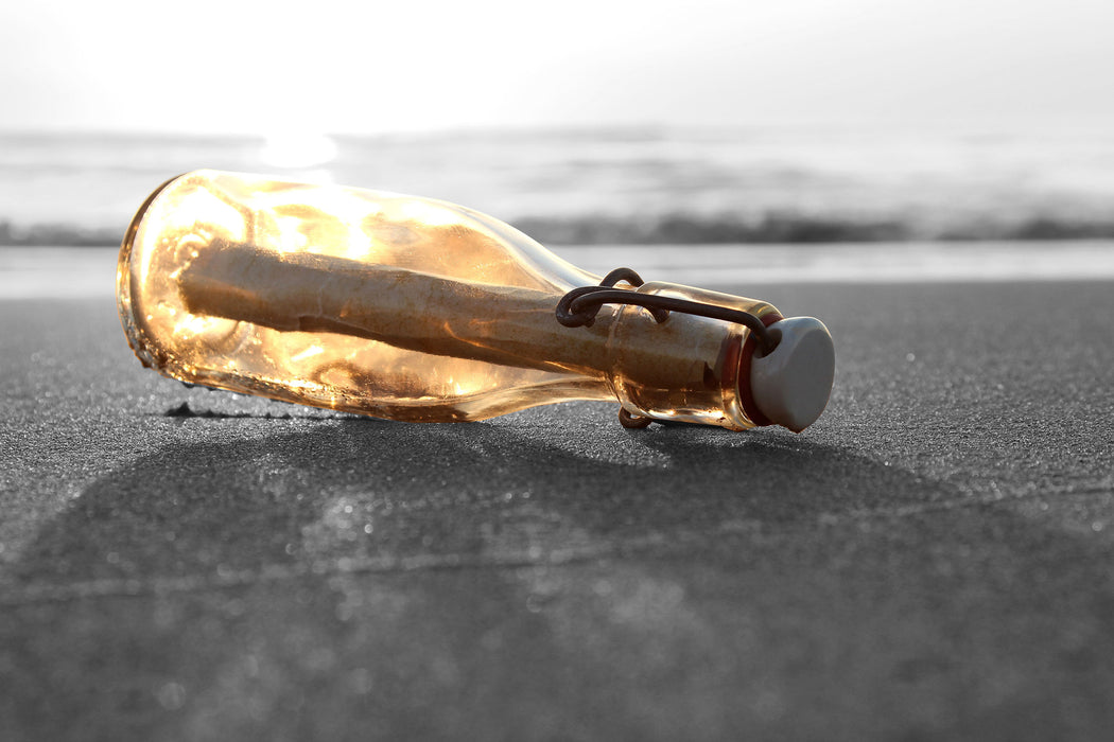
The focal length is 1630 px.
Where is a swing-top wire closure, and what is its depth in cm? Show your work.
Pixel: (659, 308)
Endpoints: (558, 301), (779, 335)
Size in pixels = sqrt((779 - 558)**2 + (335 - 301)**2) = 224 px
Physical size ~ 5.0 cm
Distance from the camera = focal length * physical size / size in pixels = 1630 * 5.0 / 224 = 36.4 cm
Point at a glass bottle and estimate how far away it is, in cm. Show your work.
Pixel: (418, 315)
Endpoints: (123, 260), (830, 387)
Size in pixels = sqrt((830 - 123)**2 + (387 - 260)**2) = 718 px
Physical size ~ 17.8 cm
Distance from the camera = focal length * physical size / size in pixels = 1630 * 17.8 / 718 = 40.4 cm
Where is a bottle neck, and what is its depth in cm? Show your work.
Pixel: (685, 360)
Endpoints: (609, 345), (748, 374)
Size in pixels = sqrt((748 - 609)**2 + (374 - 345)**2) = 142 px
Physical size ~ 3.2 cm
Distance from the camera = focal length * physical size / size in pixels = 1630 * 3.2 / 142 = 36.7 cm
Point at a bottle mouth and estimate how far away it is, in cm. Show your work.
Pixel: (748, 366)
Endpoints: (748, 418), (765, 314)
Size in pixels = sqrt((765 - 748)**2 + (418 - 314)**2) = 105 px
Physical size ~ 2.3 cm
Distance from the camera = focal length * physical size / size in pixels = 1630 * 2.3 / 105 = 35.7 cm
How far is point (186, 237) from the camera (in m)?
0.413
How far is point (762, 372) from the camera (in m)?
0.360
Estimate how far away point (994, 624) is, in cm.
28.1
